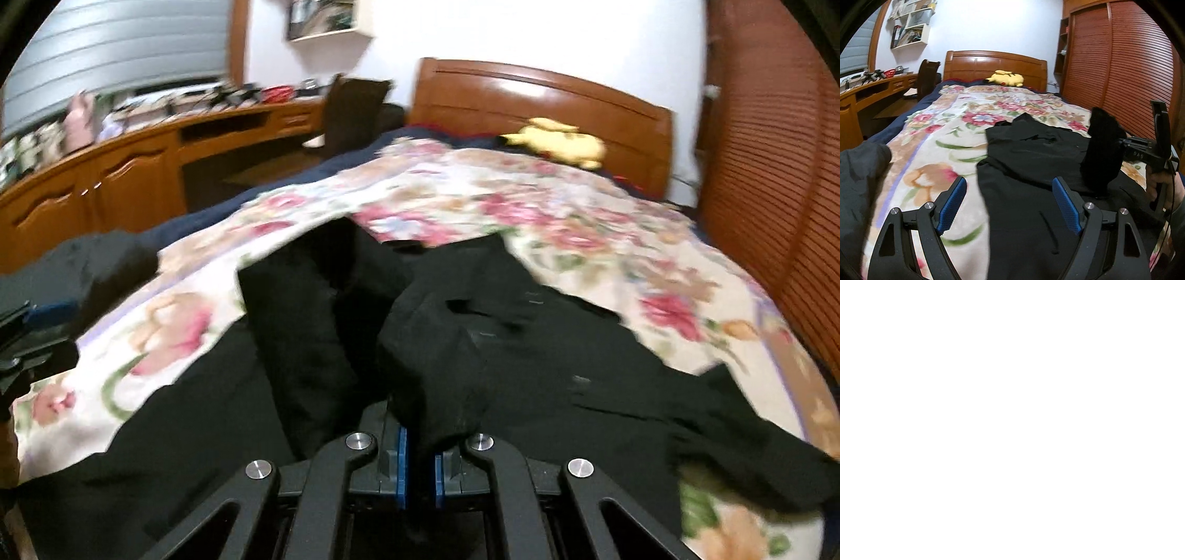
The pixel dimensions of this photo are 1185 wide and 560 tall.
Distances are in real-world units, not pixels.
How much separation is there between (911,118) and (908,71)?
1493 millimetres

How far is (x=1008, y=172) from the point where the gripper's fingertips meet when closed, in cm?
15.6

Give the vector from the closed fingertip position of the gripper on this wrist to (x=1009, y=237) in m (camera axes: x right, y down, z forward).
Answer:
(0.000, 0.095, 0.027)

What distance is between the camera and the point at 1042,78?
1.671 meters

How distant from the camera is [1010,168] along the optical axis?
290 millimetres

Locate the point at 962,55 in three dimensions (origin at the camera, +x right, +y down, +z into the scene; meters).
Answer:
(-0.590, -1.143, 1.344)

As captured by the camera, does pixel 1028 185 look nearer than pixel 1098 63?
Yes

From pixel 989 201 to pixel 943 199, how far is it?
14.6 cm

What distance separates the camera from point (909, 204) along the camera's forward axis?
0.590 ft

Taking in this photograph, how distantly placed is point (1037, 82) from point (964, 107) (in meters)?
1.343

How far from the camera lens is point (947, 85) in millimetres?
1217

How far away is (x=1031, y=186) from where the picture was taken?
0.859 feet

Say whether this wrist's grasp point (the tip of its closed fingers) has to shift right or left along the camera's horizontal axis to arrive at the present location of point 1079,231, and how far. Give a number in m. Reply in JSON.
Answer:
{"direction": "right", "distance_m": 0.039}

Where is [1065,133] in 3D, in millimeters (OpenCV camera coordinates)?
(228, -49, 513)

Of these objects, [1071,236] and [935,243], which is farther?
[1071,236]

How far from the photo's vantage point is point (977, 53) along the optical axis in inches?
54.40

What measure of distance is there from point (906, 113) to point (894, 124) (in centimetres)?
16.1

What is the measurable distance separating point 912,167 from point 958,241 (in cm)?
21.4

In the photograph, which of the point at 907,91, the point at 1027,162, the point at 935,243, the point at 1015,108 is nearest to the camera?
the point at 935,243

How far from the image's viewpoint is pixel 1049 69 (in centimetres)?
169.7

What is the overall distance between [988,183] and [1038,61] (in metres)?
1.876

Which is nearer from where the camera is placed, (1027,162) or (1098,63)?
(1027,162)

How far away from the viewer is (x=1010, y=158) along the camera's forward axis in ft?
1.076

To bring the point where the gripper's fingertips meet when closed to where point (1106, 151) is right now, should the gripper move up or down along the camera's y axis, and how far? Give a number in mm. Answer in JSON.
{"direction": "up", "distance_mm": 23}

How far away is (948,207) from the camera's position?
72mm

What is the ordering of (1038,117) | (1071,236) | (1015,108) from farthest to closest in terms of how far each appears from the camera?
1. (1015,108)
2. (1038,117)
3. (1071,236)

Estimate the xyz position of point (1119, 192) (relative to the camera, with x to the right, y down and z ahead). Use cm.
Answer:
(29.0, 12.5, 24.5)
